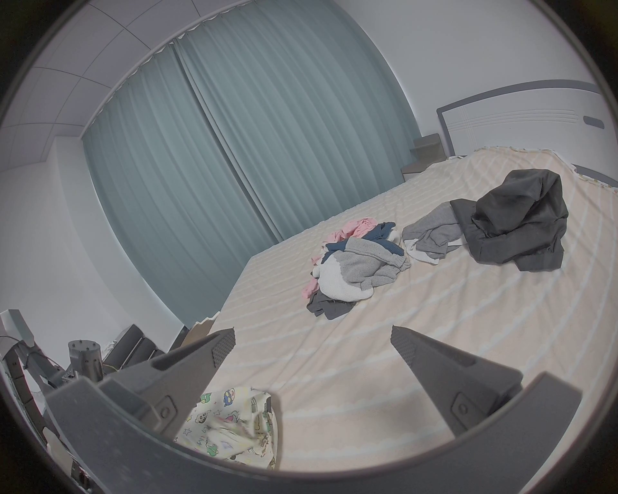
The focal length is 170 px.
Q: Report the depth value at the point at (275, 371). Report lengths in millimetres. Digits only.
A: 342
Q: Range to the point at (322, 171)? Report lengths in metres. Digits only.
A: 1.310
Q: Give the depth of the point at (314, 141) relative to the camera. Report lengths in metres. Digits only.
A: 1.214
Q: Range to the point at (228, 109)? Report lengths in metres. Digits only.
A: 1.028
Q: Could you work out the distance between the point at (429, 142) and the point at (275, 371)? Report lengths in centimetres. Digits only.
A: 193.2
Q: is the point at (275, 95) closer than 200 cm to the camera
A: yep
